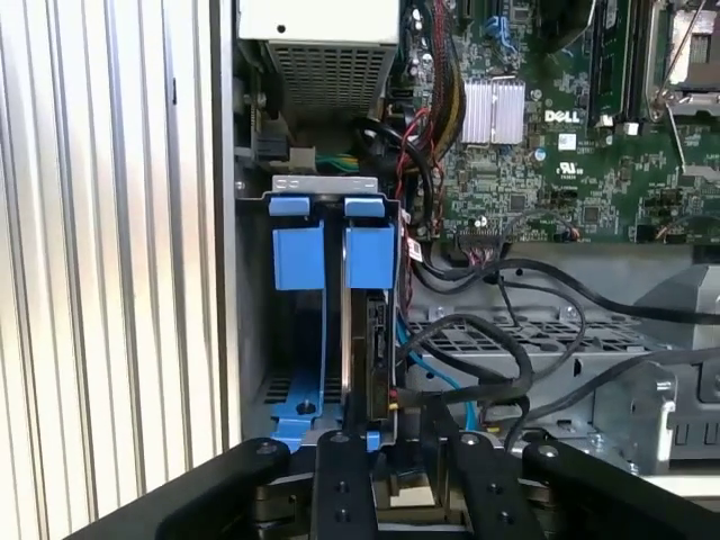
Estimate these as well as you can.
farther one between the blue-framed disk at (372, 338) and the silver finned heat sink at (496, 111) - the silver finned heat sink
